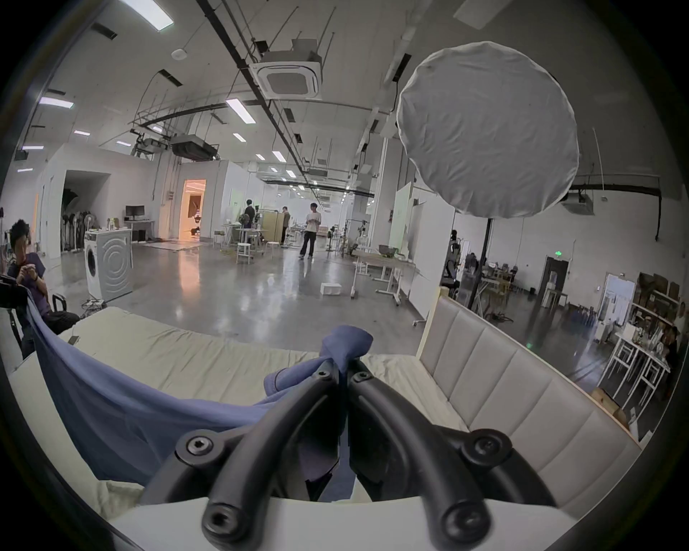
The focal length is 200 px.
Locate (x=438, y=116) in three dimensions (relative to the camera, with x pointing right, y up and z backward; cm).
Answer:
(39.5, 67.6, -62.7)

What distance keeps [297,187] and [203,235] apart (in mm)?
3751

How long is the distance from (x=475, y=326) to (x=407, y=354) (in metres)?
1.356

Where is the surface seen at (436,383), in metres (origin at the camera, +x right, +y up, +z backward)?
(0.405, -0.479, -0.765)

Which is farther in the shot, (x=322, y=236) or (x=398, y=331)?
(x=322, y=236)

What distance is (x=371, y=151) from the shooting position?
6092 millimetres

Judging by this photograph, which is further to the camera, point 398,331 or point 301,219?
point 301,219

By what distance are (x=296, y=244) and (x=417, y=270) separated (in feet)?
15.886

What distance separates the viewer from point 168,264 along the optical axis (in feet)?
10.907

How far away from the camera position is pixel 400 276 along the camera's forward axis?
3902mm

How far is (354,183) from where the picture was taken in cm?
686.2

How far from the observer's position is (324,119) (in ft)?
17.599

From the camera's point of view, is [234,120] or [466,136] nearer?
[466,136]

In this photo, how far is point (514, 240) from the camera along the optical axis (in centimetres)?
635.5

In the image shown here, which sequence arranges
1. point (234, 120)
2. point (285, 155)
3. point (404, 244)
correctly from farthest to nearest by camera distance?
1. point (285, 155)
2. point (234, 120)
3. point (404, 244)

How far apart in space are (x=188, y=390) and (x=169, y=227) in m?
7.834

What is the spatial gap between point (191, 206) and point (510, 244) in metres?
12.572

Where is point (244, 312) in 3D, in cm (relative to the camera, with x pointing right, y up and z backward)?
(-118.5, -43.2, -220.9)

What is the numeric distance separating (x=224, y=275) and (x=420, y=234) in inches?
142.64

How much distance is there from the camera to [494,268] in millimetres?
7139

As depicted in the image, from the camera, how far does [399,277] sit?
13.048 ft

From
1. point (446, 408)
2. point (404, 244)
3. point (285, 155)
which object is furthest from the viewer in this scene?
point (285, 155)

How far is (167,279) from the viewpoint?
2597 mm
